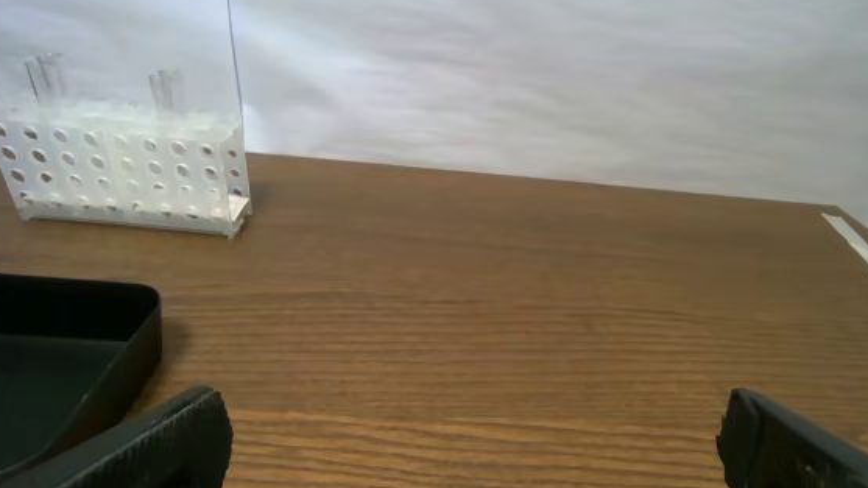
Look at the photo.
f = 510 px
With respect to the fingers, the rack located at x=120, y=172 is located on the left.
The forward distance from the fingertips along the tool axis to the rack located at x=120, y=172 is 302 millimetres.
